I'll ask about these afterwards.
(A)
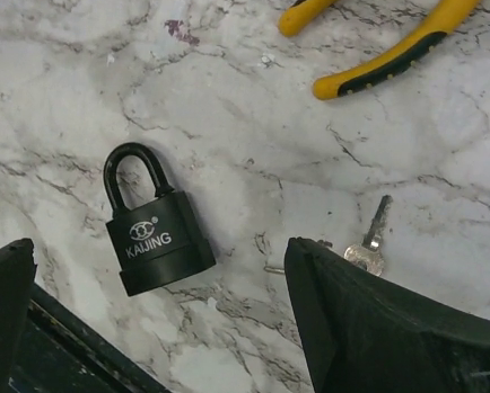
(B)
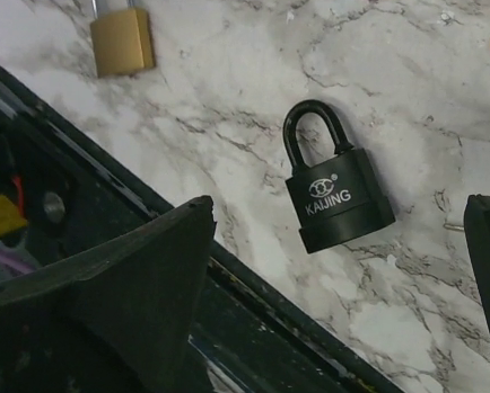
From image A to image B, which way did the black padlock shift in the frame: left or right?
Right
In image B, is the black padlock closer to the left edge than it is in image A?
No
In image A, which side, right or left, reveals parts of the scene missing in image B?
Right
